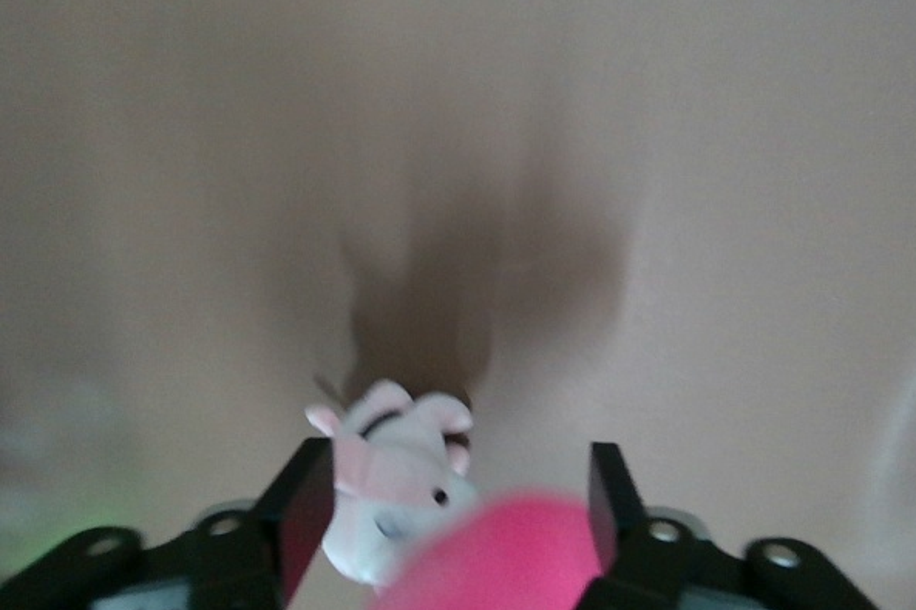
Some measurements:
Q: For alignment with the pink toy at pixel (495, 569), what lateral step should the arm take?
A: 0.009 m right.
